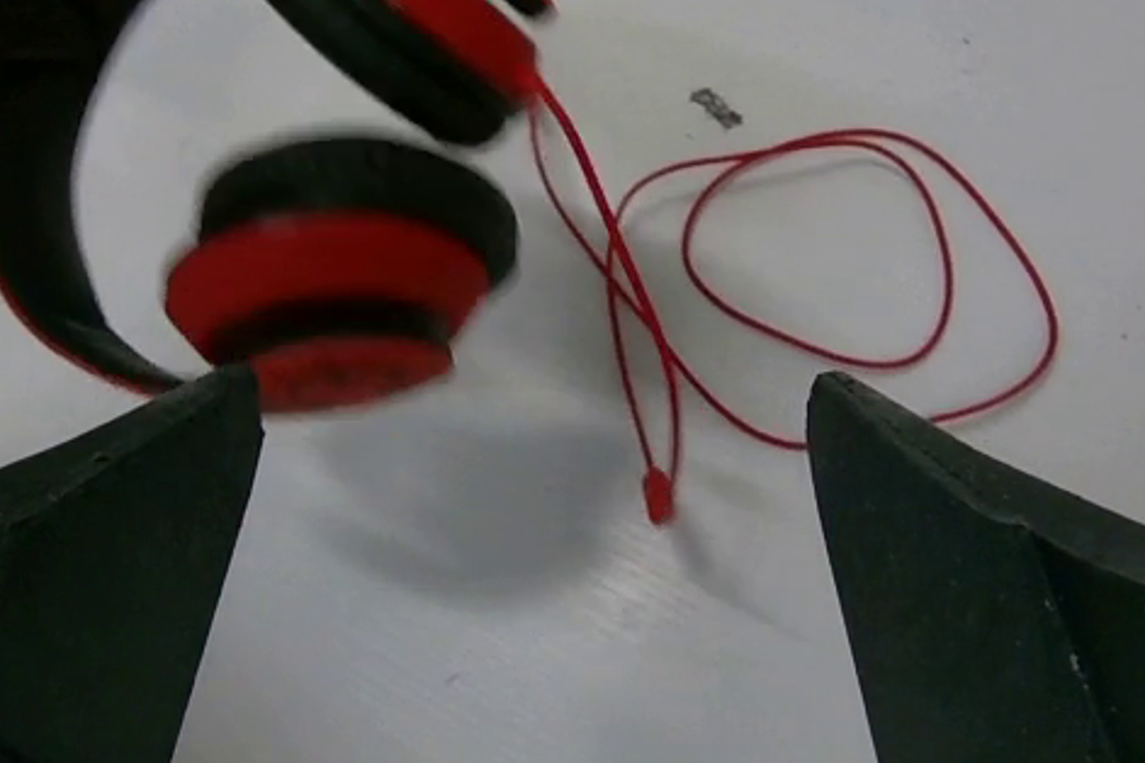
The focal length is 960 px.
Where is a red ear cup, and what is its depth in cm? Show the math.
Position in the image: (341, 263)
Edge pixels: (209, 188), (451, 343)
Size in the image = √((451 - 209)² + (343 - 188)²) = 287 px
True size ≈ 7.3 cm
Distance = focal length · true size / size in the image = 960 · 7.3 / 287 = 24.4 cm
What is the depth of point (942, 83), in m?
0.436
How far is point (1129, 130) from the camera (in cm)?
41.0
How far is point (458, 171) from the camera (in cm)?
24.8
